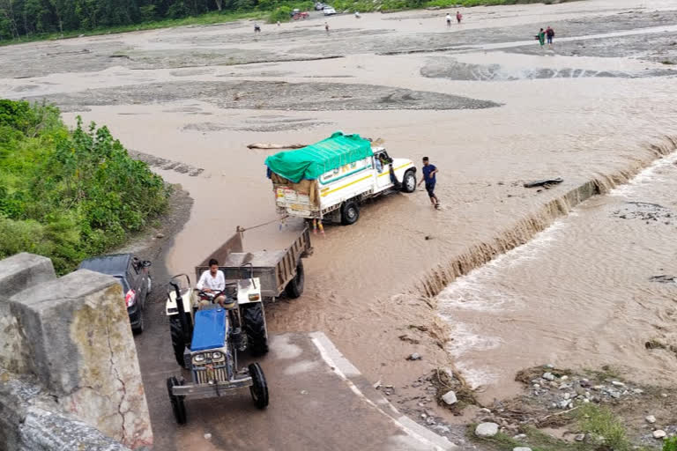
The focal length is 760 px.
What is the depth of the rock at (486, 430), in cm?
1071.1
